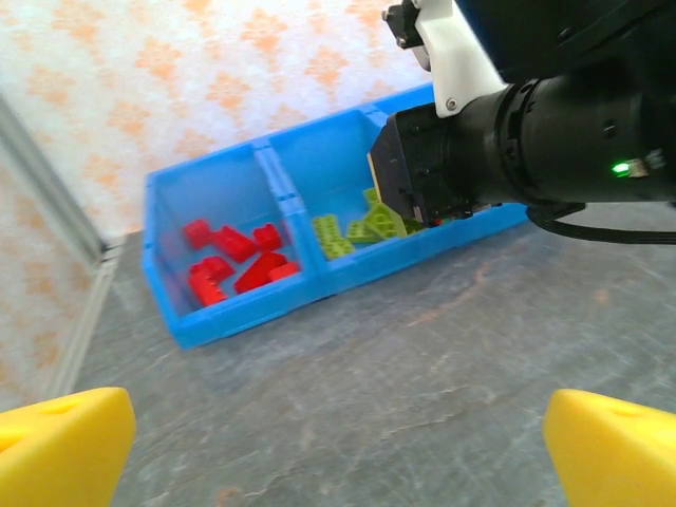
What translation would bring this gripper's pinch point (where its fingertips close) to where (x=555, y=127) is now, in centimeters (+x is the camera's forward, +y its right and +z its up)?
(6.1, 8.2, 8.2)

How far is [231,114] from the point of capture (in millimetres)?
599

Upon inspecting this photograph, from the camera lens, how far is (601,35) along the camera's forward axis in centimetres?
12.1

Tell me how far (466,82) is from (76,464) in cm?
22.6

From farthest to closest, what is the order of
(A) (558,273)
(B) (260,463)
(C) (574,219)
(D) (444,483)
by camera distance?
(C) (574,219), (A) (558,273), (B) (260,463), (D) (444,483)

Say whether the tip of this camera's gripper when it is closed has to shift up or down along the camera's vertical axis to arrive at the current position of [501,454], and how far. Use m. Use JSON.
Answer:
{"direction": "down", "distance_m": 0.115}

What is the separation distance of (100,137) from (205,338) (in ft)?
1.196

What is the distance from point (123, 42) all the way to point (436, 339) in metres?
0.521

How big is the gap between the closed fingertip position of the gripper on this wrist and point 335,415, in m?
0.284

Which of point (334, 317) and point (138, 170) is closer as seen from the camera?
point (334, 317)

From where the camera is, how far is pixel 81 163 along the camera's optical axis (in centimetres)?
60.4

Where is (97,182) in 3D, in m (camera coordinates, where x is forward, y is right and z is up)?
(0.626, -0.357, 0.110)

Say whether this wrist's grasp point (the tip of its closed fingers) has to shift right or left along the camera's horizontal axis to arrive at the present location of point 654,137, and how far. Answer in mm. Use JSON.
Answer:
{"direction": "right", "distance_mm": 99}

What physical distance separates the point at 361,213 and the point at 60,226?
0.451 metres

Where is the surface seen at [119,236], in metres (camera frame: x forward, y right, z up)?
(0.684, -0.353, 0.031)

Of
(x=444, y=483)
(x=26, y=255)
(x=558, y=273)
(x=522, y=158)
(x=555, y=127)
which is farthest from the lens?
(x=26, y=255)

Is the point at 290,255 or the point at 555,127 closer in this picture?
the point at 555,127

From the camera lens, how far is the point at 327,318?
443 millimetres

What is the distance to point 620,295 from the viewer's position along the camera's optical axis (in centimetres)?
39.3

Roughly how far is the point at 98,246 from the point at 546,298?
64.9 cm

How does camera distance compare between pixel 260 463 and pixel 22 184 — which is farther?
pixel 22 184

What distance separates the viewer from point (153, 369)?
0.435 meters

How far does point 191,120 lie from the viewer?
59.4 centimetres

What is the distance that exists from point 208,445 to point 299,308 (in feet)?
0.535

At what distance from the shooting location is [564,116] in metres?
0.150

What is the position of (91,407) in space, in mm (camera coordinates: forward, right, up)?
(79, -46, -29)

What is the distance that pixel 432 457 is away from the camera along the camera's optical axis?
1.038 feet
